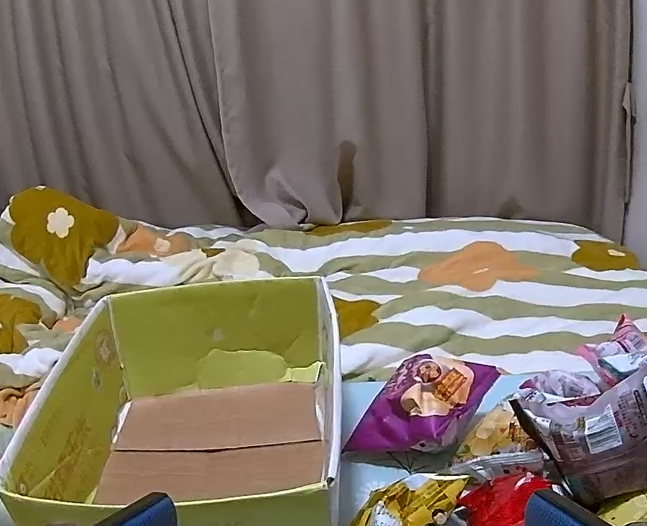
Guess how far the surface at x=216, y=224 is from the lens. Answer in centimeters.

168.9 cm.

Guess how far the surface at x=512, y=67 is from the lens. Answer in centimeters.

144.2 cm.

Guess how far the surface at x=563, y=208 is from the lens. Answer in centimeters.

159.9 cm.

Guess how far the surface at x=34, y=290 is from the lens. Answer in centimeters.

119.4 cm.

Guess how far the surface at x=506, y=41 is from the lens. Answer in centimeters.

141.8 cm.

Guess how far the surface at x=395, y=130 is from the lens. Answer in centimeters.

152.9 cm.

